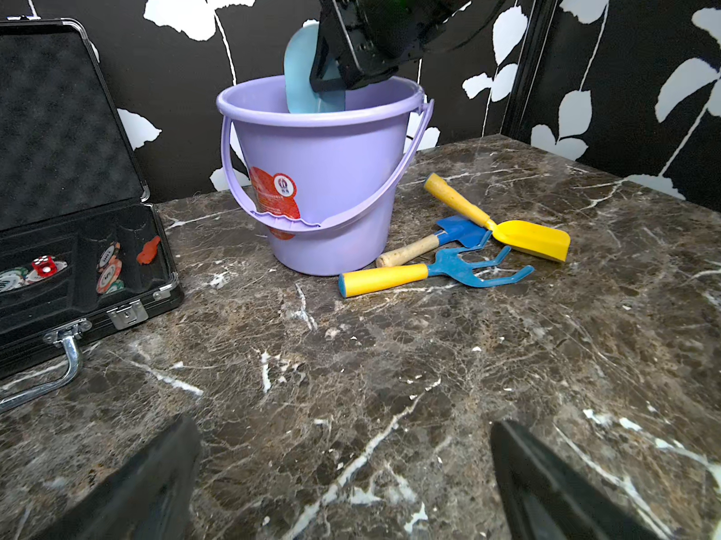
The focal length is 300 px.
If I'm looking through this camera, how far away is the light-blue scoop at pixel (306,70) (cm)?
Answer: 28.8 cm.
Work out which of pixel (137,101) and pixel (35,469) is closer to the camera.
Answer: Pixel (35,469).
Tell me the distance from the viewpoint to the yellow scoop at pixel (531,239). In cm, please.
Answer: 40.5 cm.
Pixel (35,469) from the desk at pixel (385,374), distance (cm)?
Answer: 26.3 cm.
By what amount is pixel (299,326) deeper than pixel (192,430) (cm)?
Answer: 21.4 cm.
